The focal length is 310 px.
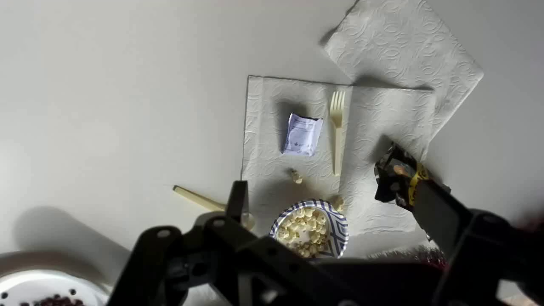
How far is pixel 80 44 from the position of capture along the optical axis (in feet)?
1.398

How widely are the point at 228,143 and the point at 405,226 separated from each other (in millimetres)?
379

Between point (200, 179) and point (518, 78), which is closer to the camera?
point (200, 179)

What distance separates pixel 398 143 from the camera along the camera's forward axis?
563 millimetres

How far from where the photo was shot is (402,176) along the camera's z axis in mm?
529

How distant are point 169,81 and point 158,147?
0.331ft

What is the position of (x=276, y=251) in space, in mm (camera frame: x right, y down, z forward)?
(1, 29, 92)

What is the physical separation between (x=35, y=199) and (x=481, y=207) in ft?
2.660

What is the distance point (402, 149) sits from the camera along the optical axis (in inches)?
21.33

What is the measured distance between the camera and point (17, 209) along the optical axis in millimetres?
459

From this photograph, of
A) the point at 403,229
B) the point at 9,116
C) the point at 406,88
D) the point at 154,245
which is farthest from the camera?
the point at 403,229

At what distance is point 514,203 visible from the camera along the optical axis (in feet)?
2.197

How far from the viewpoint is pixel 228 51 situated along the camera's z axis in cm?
46.9

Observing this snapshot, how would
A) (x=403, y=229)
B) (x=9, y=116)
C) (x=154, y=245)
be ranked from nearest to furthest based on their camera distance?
(x=154, y=245) < (x=9, y=116) < (x=403, y=229)

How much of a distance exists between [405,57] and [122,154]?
48.8 centimetres

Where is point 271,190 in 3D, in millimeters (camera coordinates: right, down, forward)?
(-4, 61, 536)

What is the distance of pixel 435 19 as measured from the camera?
53.0cm

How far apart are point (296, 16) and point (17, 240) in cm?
54.0

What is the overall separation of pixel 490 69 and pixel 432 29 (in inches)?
5.82

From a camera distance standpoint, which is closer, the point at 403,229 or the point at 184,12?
the point at 184,12

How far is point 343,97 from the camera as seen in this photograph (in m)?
0.519

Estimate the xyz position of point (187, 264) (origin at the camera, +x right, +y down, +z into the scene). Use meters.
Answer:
(-0.031, 0.039, 0.111)

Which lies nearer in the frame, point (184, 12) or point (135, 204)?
point (184, 12)
